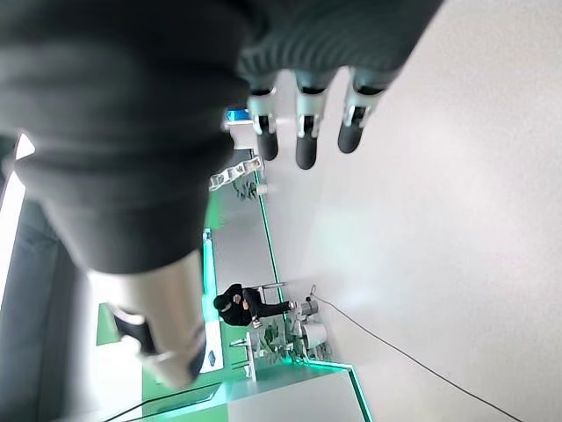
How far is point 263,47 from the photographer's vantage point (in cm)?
8.7

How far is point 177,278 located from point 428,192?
3.638 feet

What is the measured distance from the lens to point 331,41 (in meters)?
0.09

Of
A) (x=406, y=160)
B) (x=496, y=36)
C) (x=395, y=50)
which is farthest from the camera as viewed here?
(x=406, y=160)

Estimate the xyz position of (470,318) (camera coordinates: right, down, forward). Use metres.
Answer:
(0.647, 0.299, 0.886)

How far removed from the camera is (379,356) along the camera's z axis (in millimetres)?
1552

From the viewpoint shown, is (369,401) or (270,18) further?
(369,401)

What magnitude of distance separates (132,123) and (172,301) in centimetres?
6.2

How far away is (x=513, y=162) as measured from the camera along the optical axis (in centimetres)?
68.4

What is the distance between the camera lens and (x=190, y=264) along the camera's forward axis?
97 millimetres

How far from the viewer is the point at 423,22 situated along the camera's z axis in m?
0.09

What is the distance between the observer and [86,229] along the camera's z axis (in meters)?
0.08

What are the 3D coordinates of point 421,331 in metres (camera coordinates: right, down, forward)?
(0.638, 0.438, 1.149)

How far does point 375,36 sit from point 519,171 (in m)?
0.82

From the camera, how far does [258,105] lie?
0.15 metres

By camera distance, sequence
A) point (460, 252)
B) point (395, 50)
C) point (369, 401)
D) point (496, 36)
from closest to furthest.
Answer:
point (395, 50), point (496, 36), point (460, 252), point (369, 401)

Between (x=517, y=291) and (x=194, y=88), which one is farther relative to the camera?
(x=517, y=291)

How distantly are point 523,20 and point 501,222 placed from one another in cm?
47.2

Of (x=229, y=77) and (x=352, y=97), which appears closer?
(x=229, y=77)

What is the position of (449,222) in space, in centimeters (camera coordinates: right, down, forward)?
(60.4, -0.6, 92.5)

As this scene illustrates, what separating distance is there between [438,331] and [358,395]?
3.794ft

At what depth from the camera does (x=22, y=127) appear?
63mm

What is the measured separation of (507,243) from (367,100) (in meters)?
0.84
